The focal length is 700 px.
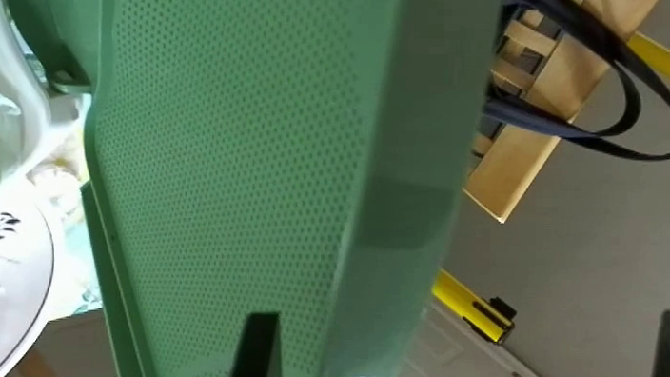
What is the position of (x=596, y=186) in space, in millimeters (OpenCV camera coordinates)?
(1042, -7, 2784)

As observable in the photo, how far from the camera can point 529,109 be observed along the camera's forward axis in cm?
107.9

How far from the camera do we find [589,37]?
41.79 inches

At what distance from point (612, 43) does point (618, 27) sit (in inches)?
0.96

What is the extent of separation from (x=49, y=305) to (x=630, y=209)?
2.528m

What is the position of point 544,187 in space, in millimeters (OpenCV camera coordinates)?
(872, -3, 2901)

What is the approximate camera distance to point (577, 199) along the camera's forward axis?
2.828m

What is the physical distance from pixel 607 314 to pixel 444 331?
2.170ft

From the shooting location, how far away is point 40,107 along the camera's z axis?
287mm

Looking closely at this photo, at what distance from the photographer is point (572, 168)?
283.1 cm

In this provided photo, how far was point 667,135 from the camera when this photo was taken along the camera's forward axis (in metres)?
2.478

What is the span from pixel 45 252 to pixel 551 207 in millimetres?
2562

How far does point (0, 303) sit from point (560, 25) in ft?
2.775

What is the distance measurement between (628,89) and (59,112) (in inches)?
39.77

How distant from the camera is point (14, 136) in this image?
29.0cm

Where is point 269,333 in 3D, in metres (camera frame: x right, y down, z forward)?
(-0.013, 0.030, 0.141)

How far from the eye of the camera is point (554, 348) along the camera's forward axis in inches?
115.55

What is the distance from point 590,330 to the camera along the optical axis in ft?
9.332
